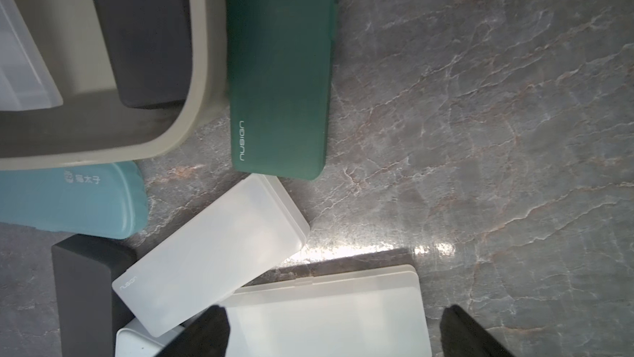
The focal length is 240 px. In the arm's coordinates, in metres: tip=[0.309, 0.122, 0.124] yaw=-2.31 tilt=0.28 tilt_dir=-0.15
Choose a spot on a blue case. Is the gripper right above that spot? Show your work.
Blue case: pixel (82, 199)
Going straight down, the gripper lands at: (353, 215)
Gap right in the image ≈ -0.248 m
Gap up in the image ≈ 0.004 m
Image right, in the arm's axes = (cos(yaw), sin(yaw)) = (cos(-2.31), sin(-2.31)) = (-0.674, -0.739)
Image up, in the arm's axes = (-sin(yaw), cos(yaw)) = (0.739, -0.674)
Move = gap right · image right + gap up · image up = -0.248 · (-0.674, -0.739) + 0.004 · (0.739, -0.674) = (0.170, 0.181) m
Goal = tip + move = (0.309, 0.122) + (0.170, 0.181) = (0.479, 0.303) m
Distance to move = √(0.170² + 0.181²) = 0.248 m
Lined up (within 0.02 m)? 0.248 ≥ 0.02, so no
